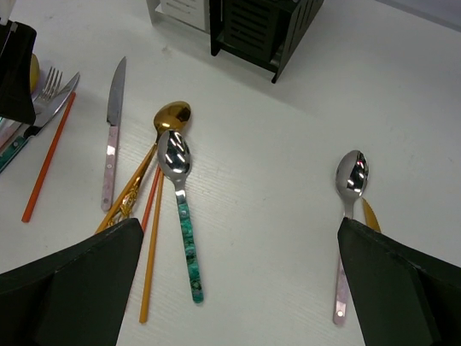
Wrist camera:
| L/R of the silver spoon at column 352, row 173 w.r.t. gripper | right |
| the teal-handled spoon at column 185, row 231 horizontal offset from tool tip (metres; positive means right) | -0.062 |
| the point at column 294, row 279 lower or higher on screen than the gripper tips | lower |
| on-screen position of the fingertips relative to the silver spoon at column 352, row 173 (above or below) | below |
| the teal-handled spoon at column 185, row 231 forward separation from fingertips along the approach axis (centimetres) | 13.0 |
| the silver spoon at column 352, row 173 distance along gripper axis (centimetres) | 19.7 |
